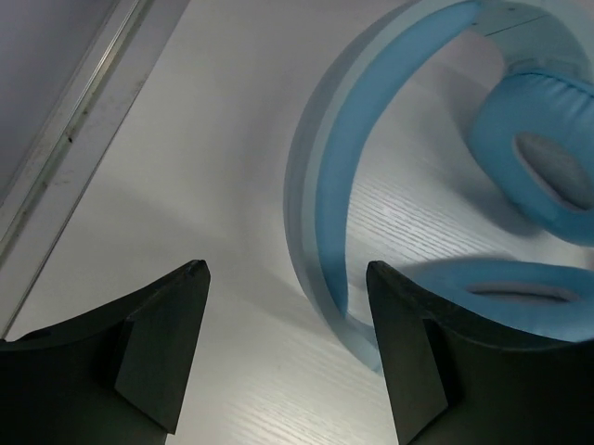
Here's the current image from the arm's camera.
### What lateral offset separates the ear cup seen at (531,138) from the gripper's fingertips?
Right by 130 mm.

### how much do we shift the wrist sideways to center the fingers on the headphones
Right by 121 mm.

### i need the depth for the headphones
Roughly 174 mm.

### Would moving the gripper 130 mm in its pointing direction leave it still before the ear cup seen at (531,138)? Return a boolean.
False

